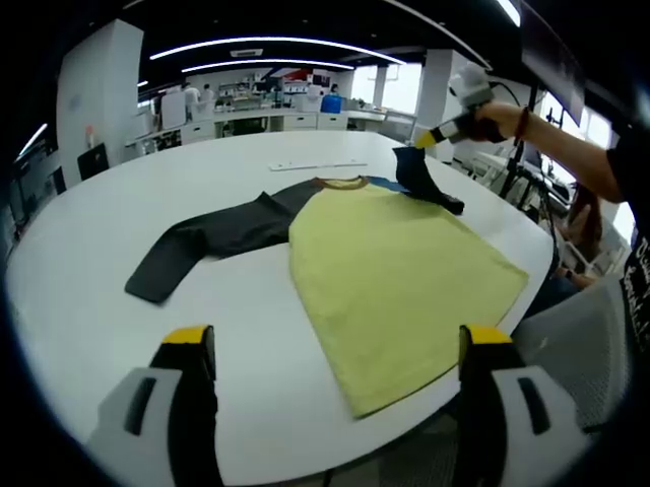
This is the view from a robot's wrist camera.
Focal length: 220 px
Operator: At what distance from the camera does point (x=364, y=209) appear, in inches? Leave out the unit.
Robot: 15.6
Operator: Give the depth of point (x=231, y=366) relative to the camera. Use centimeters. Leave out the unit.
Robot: 15.6
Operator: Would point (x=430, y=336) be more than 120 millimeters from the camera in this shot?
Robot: yes
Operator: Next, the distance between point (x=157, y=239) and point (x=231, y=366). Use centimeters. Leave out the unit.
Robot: 24.6
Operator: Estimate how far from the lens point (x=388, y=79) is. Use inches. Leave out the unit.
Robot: 200.4
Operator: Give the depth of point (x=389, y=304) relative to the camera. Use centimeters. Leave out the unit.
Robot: 23.2
